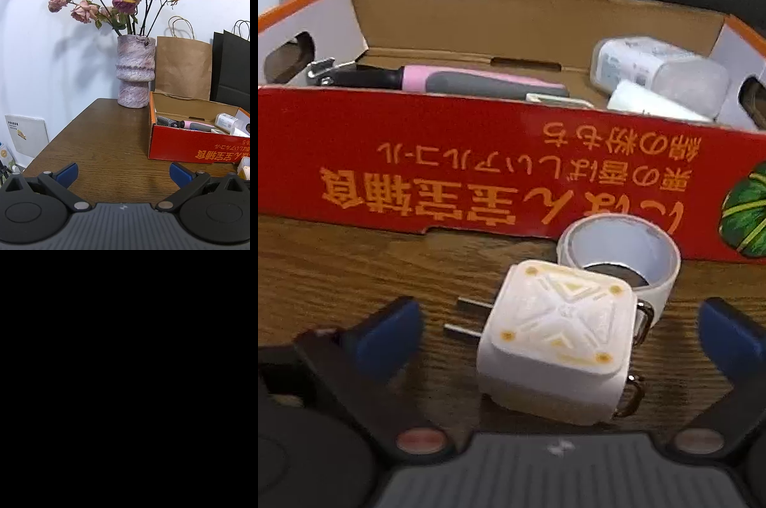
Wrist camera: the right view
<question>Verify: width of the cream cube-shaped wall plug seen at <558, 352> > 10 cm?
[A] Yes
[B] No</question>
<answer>[B] No</answer>
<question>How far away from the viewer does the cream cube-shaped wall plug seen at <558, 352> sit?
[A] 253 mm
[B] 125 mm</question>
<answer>[B] 125 mm</answer>
